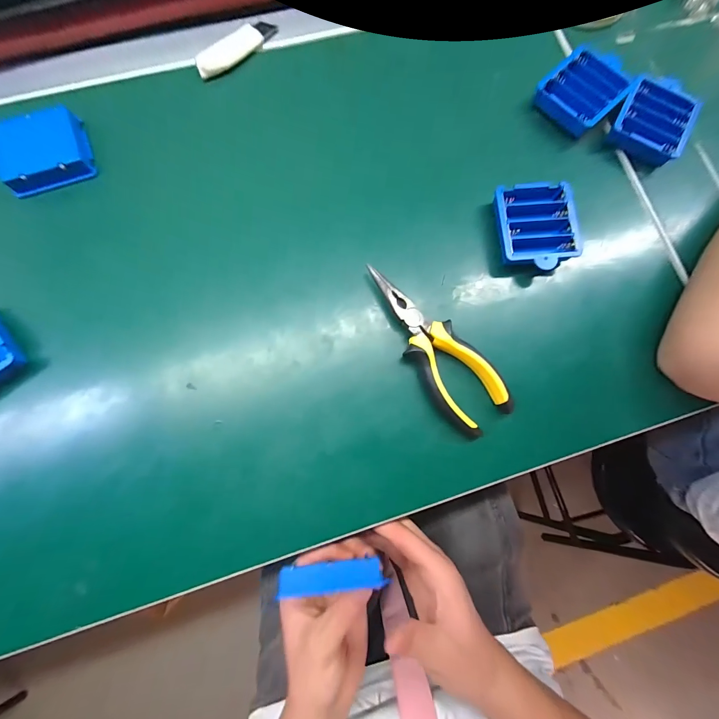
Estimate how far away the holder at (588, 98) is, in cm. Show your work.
Edges: (550, 120), (616, 59)
Actual size across the view ≈ 8.3 cm
Size in the image = √((616 - 550)² + (120 - 59)²) = 90 px
Focal length ≈ 330 px
Depth = focal length · actual size / size in the image = 330 · 8.3 / 90 = 30.4 cm
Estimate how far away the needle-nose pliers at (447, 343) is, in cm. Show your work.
Edges: (367, 267), (509, 413)
Actual size across the view ≈ 16.2 cm
Size in the image = √((509 - 367)² + (413 - 267)²) = 204 px
Depth = focal length · actual size / size in the image = 330 · 16.2 / 204 = 26.2 cm
